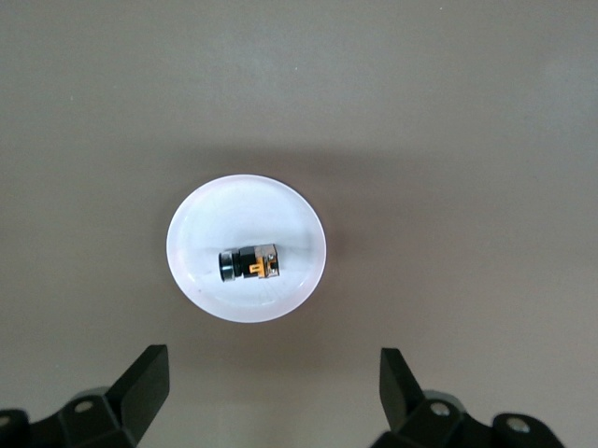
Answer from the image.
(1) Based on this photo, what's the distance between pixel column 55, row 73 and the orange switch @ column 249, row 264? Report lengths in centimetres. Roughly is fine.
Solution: 29 cm.
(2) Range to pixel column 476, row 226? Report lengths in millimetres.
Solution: 442 mm.
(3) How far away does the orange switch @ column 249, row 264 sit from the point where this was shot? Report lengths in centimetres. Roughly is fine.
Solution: 41 cm.
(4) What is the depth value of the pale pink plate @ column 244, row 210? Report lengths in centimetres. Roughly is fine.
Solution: 42 cm.
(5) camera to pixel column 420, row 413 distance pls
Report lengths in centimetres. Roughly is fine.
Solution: 10 cm.
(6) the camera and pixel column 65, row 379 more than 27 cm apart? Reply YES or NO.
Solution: YES.
